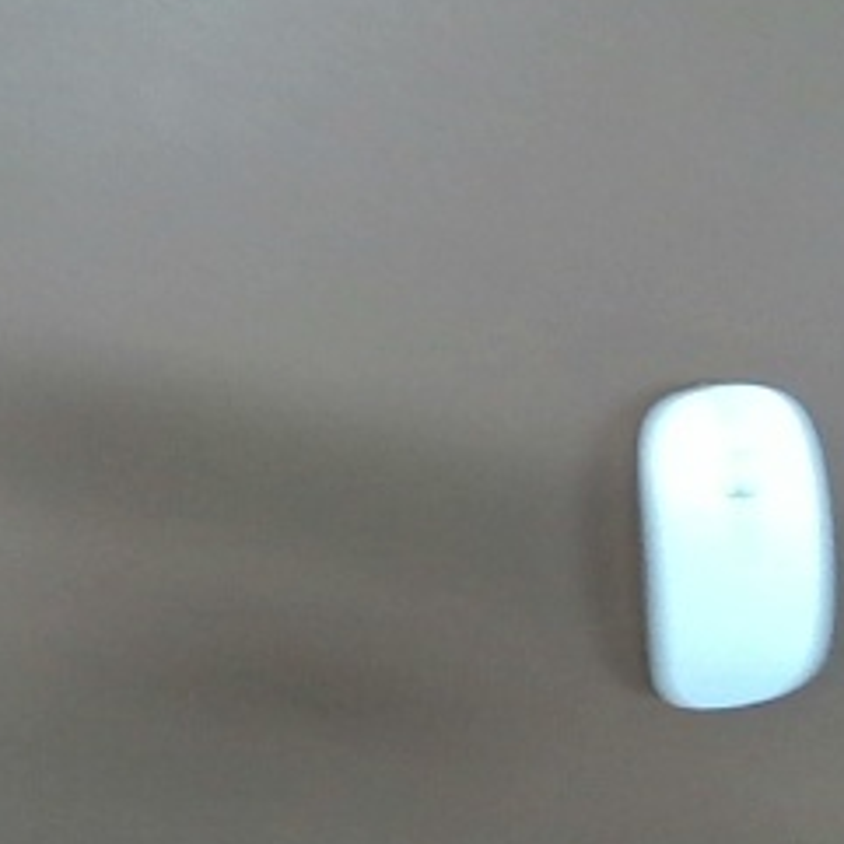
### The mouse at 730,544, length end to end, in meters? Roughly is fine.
0.11 meters.

